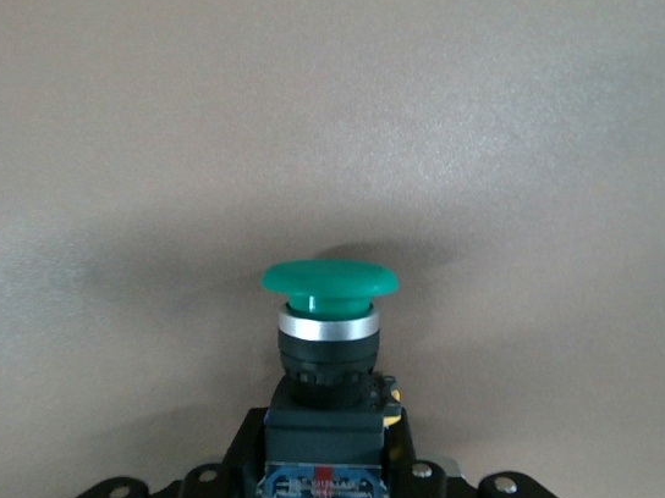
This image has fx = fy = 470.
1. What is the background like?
It is a plain, slightly shiny greyish-beige surface with soft shadows.
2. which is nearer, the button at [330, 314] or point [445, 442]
The button at [330, 314]
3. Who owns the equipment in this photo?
Can't tell from the photo.
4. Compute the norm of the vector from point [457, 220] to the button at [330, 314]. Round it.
Around 0.05 metres
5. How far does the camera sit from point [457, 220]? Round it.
Around 0.16 metres
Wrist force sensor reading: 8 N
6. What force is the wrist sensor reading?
8 N
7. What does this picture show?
A green mushroom-shaped push button with a silver ring and black body sits at the bottom of the view, with black metal parts around its base and a plain greyish-beige surface behind it.
